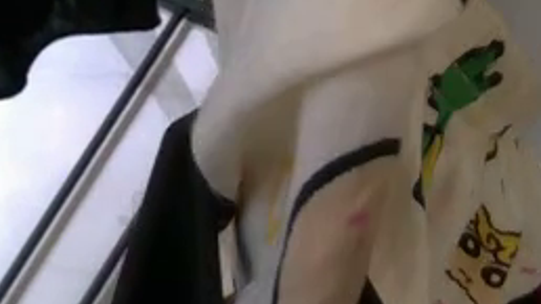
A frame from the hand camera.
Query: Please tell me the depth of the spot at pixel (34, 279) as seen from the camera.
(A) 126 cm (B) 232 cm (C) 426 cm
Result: (A) 126 cm
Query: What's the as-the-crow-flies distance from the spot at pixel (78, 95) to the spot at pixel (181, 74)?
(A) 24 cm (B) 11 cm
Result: (A) 24 cm
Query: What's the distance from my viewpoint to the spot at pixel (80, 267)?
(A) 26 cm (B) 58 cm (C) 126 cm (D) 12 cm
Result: (C) 126 cm
